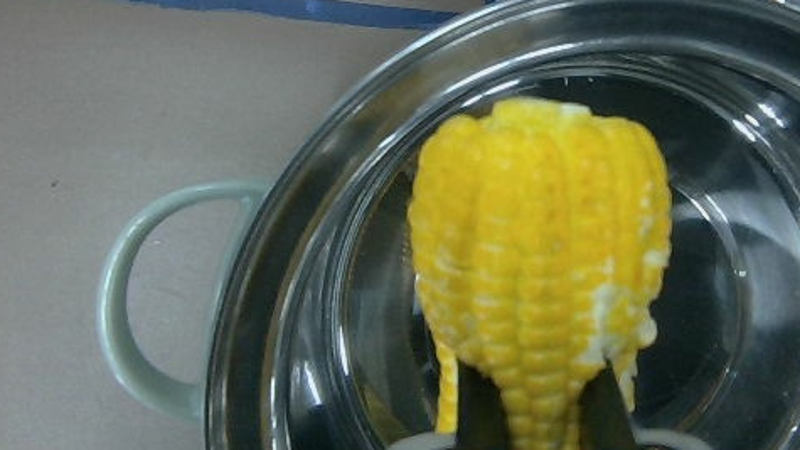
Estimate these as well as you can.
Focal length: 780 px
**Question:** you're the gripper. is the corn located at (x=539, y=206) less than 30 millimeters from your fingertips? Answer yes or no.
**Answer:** no

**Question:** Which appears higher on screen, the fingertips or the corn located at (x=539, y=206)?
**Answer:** the corn located at (x=539, y=206)

